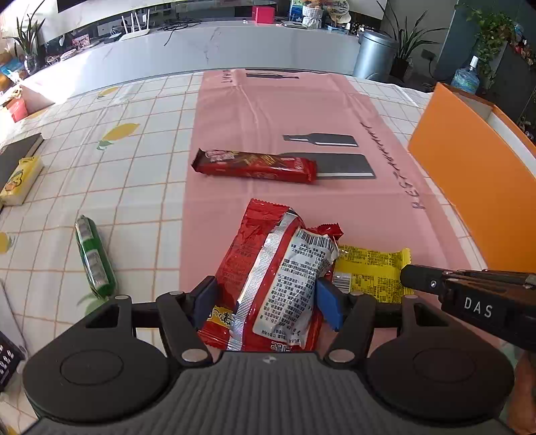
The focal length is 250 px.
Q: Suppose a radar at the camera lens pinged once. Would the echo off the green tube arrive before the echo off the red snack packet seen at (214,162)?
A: Yes.
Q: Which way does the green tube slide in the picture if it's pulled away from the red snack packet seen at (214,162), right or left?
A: Left.
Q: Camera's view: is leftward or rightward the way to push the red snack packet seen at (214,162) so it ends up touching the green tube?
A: Leftward.
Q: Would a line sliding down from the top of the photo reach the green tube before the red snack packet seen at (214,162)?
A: No.
